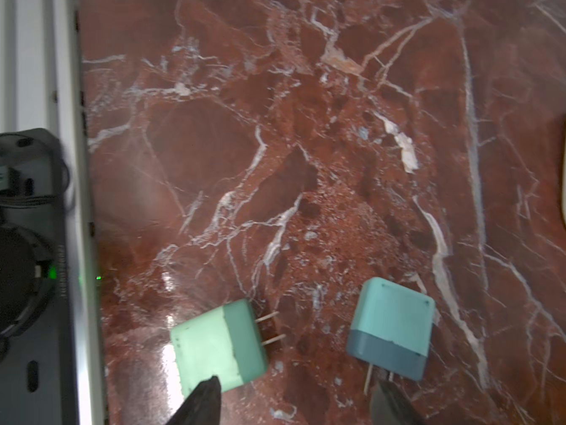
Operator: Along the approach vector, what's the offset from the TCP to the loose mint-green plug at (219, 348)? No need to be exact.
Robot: Looks like 49mm.
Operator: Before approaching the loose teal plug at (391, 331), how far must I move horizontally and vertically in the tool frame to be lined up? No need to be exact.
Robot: You'd move 54mm to the right and 32mm down.
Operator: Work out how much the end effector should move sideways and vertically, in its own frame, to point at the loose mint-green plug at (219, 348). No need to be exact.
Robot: You'd move 42mm to the left and 35mm down.
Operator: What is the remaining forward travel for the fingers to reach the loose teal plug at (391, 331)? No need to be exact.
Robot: I'd say 58mm.
